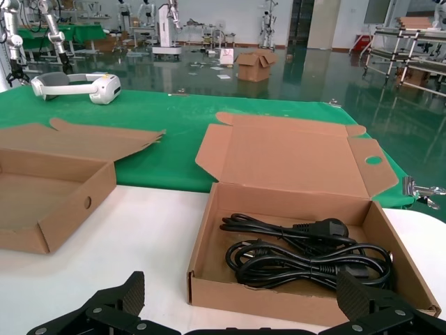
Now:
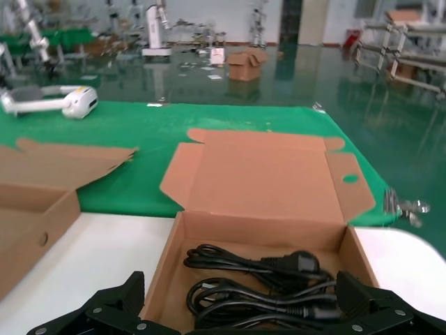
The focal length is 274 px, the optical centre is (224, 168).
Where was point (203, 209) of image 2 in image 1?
[236, 182]
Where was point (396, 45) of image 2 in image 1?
[406, 51]
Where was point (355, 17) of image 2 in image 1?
[365, 23]
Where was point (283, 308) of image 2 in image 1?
[317, 266]
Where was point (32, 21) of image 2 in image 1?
[50, 15]
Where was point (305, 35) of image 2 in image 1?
[314, 39]
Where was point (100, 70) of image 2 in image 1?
[109, 67]
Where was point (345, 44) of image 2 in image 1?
[354, 49]
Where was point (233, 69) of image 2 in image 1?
[242, 69]
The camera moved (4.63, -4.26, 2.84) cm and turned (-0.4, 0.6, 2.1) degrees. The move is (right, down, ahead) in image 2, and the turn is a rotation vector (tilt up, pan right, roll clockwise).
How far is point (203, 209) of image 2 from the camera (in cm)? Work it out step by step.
In image 1: (236, 182)
Lens distortion: small
With the camera's turn undone = (236, 182) rotated by (0.4, -0.6, -2.1) degrees = (234, 180)
Disparity in x = 234 - 203 = 31 px
Pixels from centre = 234 - 224 = 10 px
Depth = (focal length × move right - pixels from centre × move ahead) / disparity = (274 × 4.63 - 10 × 2.84) / 31 = (1268.62 - 28.4) / 31 = 1240.22 / 31 = 40.0 cm
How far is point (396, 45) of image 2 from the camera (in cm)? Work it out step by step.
In image 1: (406, 51)
Lens distortion: small
With the camera's turn undone = (406, 51) rotated by (0.4, -0.6, -2.1) degrees = (398, 43)
Disparity in x = 398 - 396 = 2 px, too small to triangulate
Depth by eye ≈ 406.4 cm
